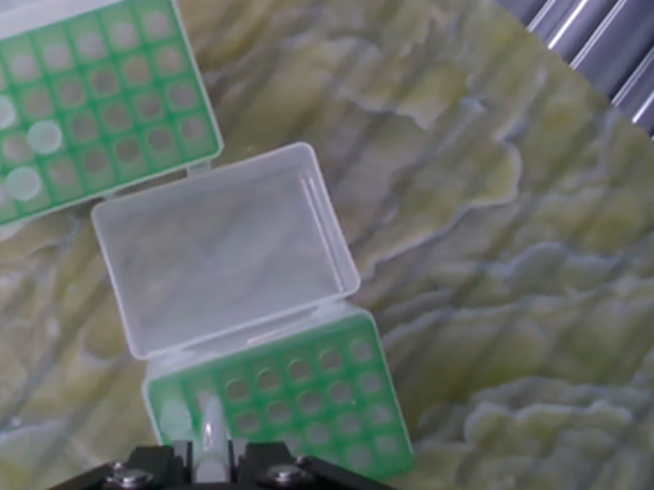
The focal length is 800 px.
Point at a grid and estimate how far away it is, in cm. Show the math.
Location: (73, 107)
Edge pixels: (46, 25), (100, 194)
Size in the image = sqrt((100 - 46)^2 + (194 - 25)^2) = 177 px
True size ≈ 8.4 cm
Distance from the camera = focal length * true size / size in the image = 800 * 8.4 / 177 = 38.0 cm
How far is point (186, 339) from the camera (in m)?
0.54
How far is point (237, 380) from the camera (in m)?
0.41
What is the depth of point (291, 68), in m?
0.53
